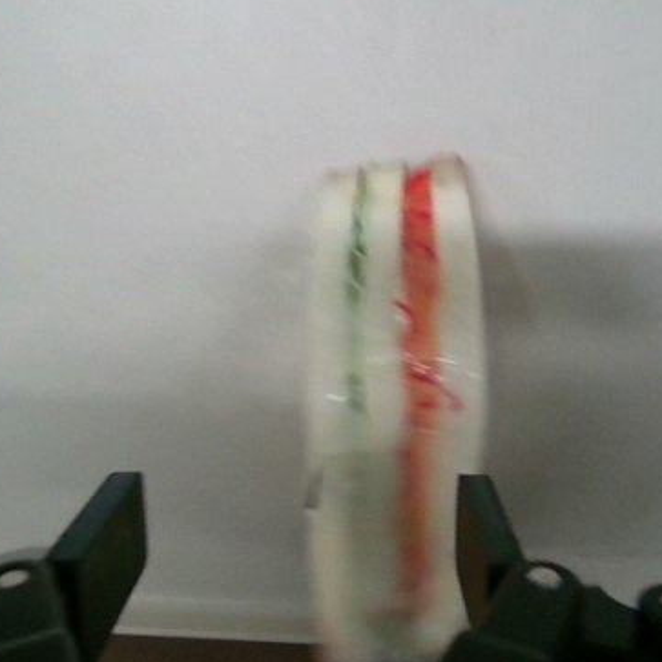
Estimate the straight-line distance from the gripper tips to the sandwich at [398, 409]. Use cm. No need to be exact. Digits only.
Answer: 4
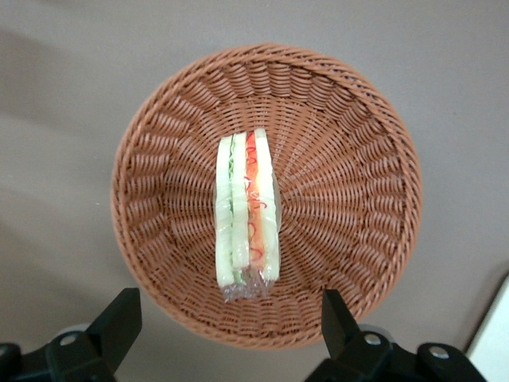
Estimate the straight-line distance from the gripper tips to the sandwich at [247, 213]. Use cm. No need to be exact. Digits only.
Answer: 9
